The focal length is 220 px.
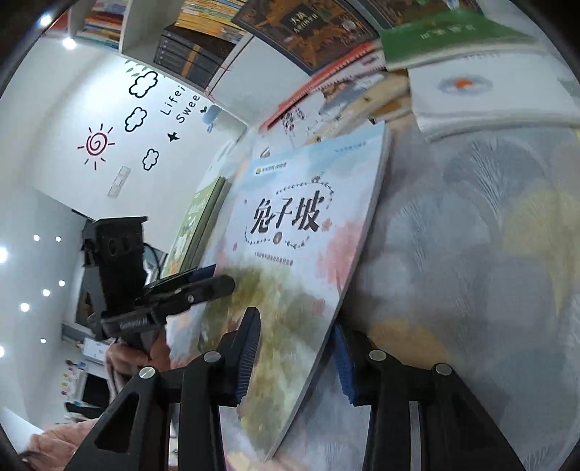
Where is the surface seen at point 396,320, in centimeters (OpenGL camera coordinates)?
(4.9, -3.0, -9.3)

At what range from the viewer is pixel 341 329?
0.098 metres

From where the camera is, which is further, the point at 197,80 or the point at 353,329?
the point at 197,80

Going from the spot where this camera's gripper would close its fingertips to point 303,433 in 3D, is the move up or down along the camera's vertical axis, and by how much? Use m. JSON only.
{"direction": "down", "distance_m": 0.068}

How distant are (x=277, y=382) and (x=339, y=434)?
51 millimetres

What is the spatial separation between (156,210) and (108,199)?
16.24 inches

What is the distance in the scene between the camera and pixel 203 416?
47 millimetres

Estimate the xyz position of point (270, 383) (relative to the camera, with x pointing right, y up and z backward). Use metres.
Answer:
(-0.014, -0.082, -0.126)

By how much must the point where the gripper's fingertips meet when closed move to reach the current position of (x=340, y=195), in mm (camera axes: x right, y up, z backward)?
(29, 75, -4)

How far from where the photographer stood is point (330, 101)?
0.654 feet

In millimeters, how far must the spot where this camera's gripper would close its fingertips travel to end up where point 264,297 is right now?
36

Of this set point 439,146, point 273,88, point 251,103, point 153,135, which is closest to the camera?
point 439,146

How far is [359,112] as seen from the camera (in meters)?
0.151

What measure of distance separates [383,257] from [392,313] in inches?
1.19

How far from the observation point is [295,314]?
12.9cm

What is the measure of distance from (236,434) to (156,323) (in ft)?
0.367

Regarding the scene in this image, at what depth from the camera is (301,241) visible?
0.147 metres

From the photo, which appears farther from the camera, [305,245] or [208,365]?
[305,245]

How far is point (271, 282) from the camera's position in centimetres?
15.7

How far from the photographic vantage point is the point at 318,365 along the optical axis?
0.114 metres

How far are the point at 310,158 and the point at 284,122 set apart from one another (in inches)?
6.02

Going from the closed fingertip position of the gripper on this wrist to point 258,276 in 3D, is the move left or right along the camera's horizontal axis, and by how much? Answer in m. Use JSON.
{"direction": "left", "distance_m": 0.027}

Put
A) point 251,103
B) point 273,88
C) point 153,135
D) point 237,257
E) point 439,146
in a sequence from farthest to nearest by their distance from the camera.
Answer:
point 153,135 → point 251,103 → point 273,88 → point 237,257 → point 439,146

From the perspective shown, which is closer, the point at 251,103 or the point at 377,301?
the point at 377,301

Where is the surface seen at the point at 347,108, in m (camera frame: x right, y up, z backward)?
(0.051, 0.136, -0.167)

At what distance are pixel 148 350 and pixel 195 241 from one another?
0.665 feet

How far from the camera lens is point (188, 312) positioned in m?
0.307
